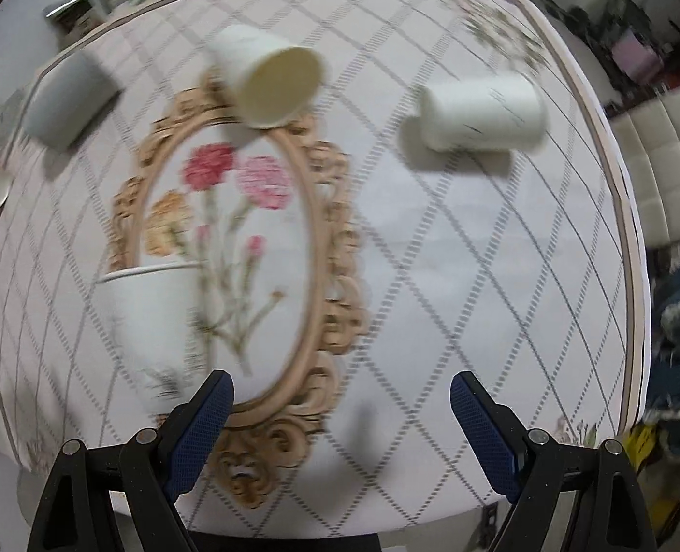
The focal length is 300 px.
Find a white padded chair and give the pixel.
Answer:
[672,157]

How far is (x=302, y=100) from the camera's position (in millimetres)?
202

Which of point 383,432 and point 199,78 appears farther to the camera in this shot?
point 199,78

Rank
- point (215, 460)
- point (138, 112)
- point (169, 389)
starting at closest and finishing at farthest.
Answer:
point (169, 389)
point (215, 460)
point (138, 112)

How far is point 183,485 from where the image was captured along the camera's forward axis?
0.194 feet

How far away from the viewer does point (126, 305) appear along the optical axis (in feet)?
0.446

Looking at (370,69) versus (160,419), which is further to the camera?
(370,69)

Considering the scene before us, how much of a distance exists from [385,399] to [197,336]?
0.442 ft

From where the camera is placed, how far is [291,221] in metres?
0.208

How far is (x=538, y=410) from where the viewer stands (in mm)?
201

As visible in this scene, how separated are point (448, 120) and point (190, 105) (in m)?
0.220

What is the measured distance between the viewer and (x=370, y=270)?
207mm

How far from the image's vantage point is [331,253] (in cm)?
20.7

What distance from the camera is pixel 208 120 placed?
0.214 meters

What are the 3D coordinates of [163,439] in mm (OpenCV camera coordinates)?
(-50, 45, 64)

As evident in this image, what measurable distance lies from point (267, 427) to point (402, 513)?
0.455 ft

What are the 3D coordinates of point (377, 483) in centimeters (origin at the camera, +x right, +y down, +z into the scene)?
(2.9, 16.2, 19.1)

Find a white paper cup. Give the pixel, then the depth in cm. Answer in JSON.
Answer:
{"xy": [155, 327], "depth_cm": 14.3}

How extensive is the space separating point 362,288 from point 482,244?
0.331 ft
